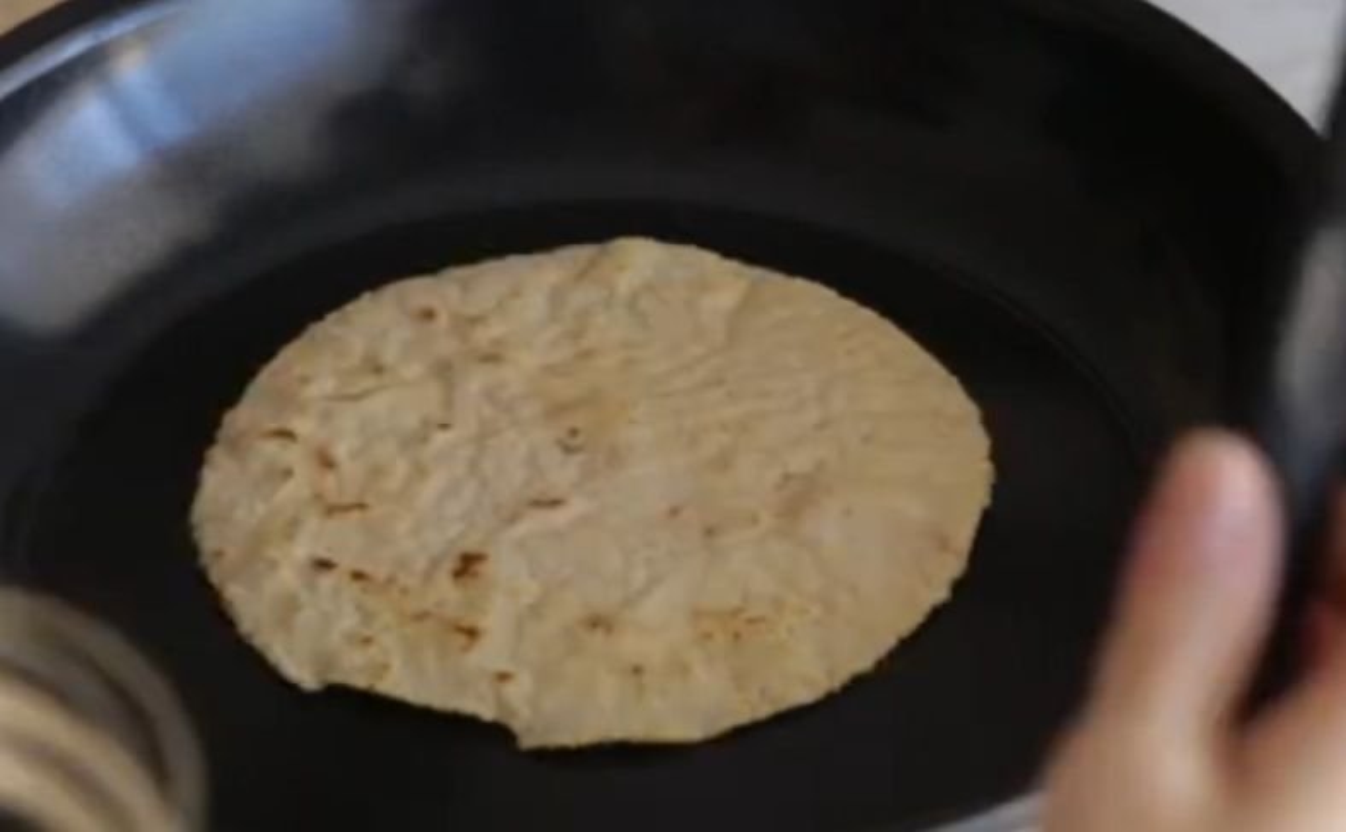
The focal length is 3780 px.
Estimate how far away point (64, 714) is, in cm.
55.1
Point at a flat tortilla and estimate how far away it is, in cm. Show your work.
Position in the image: (596, 492)
Edge pixels: (193, 513), (986, 479)
Span in the image = sqrt((986 - 193)^2 + (513 - 479)^2) = 794 px
Physical span: about 15.0 cm
Distance from the camera = focal length * physical span / span in the image = 3780 * 15.0 / 794 = 71.4 cm
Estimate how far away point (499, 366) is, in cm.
74.9
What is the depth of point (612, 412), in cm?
73.4
